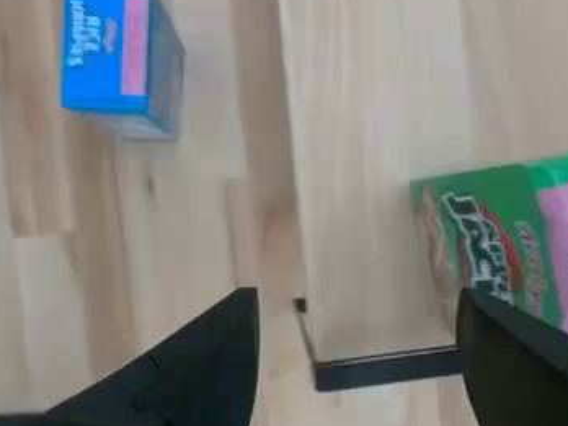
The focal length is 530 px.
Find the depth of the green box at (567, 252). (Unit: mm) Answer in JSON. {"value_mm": 136}
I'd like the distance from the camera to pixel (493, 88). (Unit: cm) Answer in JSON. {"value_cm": 25.8}
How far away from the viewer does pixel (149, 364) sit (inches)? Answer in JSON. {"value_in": 2.8}
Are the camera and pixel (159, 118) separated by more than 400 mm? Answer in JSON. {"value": false}
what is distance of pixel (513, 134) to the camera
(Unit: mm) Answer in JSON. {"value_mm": 259}
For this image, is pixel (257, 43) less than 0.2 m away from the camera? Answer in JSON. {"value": false}
